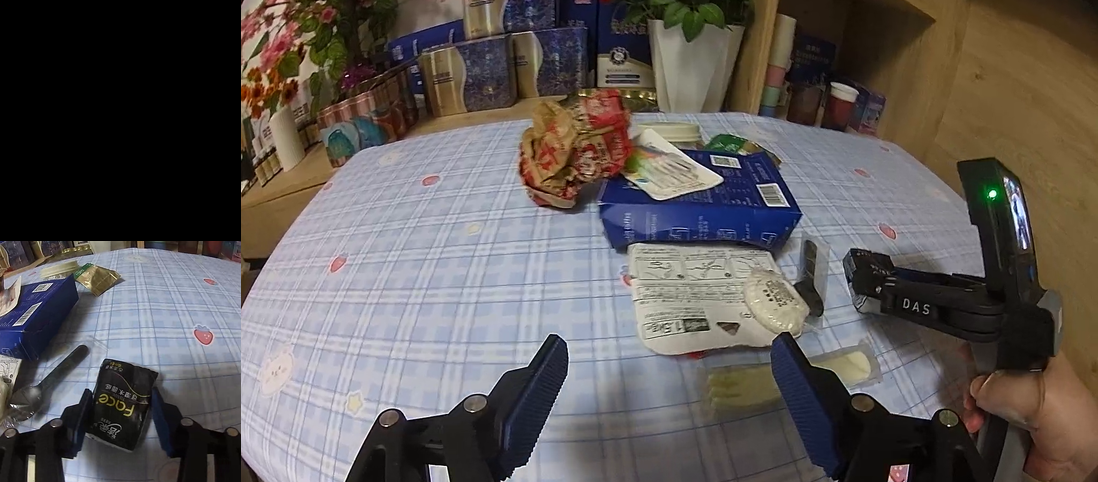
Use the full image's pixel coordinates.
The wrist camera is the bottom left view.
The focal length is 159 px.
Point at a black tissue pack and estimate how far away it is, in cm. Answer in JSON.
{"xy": [123, 403], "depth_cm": 11.3}
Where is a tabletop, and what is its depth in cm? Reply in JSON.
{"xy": [211, 297], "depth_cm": 21.4}
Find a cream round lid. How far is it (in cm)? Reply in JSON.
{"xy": [60, 269], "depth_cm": 26.0}
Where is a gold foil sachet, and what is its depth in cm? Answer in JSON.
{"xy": [99, 278], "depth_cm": 22.9}
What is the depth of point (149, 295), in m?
0.22
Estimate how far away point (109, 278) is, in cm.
23.4
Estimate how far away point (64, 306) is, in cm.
18.3
